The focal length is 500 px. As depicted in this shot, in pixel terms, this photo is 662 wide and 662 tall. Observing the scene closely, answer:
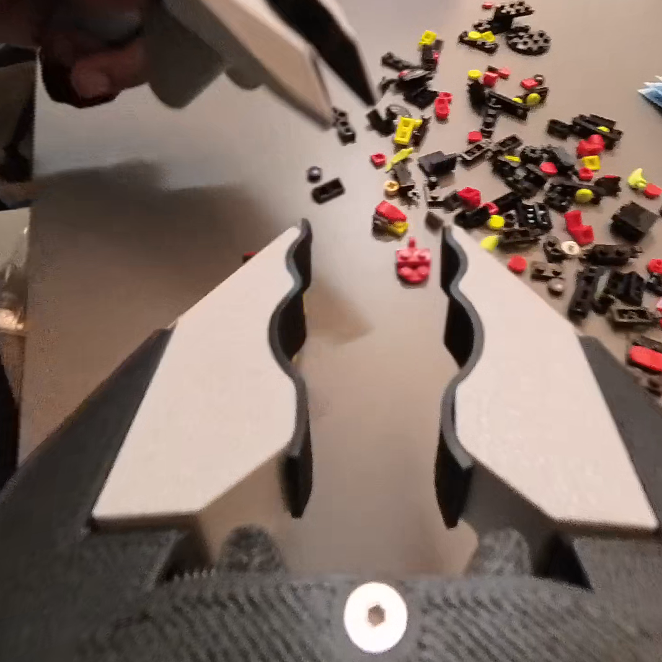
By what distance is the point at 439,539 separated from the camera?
0.178 metres

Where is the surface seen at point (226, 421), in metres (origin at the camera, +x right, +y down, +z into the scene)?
(-0.015, 0.013, 0.079)

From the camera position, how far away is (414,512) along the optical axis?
183mm

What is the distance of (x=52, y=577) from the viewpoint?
6.4cm

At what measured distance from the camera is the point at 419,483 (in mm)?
187

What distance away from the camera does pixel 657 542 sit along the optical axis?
0.060 metres

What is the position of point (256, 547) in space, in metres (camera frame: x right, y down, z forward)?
(-0.008, 0.025, 0.063)

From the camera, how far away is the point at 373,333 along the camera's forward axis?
218 mm

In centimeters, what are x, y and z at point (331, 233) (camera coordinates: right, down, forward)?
(0.2, -5.0, 24.7)

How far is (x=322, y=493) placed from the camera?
188 mm

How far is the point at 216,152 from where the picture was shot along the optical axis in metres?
0.279

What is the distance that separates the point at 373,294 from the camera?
228 mm

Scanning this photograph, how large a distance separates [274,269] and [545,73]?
0.299 metres
